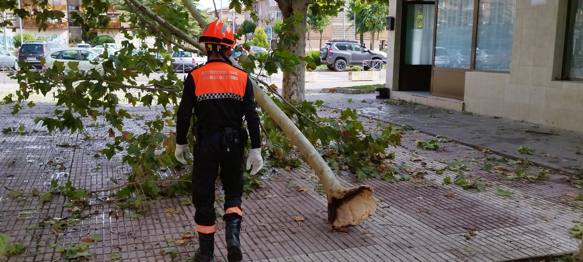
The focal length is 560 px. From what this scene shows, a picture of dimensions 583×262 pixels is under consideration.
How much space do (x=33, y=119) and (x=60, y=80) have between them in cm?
788

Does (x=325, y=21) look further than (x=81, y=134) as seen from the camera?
Yes

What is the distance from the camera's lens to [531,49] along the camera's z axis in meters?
11.5

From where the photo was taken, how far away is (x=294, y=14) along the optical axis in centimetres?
648

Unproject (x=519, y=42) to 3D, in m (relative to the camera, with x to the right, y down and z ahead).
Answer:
(4.74, -1.84, 11.78)

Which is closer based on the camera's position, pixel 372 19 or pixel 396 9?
pixel 396 9

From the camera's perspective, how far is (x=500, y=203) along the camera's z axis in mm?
6121

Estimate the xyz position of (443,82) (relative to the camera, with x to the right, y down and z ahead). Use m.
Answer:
(4.03, -1.29, 14.93)

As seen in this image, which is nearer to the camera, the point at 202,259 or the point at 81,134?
the point at 202,259

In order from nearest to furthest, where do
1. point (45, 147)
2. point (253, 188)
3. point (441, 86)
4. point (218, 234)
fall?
point (218, 234) < point (253, 188) < point (45, 147) < point (441, 86)

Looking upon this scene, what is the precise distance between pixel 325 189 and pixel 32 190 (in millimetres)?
3491

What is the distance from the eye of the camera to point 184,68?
2618 cm

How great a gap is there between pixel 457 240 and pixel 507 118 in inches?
313

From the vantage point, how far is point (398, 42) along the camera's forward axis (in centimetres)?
1687

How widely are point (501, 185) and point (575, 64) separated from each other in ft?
17.4

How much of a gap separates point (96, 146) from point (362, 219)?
5.81 meters

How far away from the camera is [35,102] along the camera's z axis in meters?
16.4

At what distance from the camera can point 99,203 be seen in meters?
5.92

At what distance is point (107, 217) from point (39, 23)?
136 inches

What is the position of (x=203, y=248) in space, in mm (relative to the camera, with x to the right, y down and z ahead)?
(-676, 897, 4208)

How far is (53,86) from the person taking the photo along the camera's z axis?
568cm

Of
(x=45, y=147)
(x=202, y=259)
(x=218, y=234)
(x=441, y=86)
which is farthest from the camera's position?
(x=441, y=86)

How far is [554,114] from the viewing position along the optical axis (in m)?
11.0
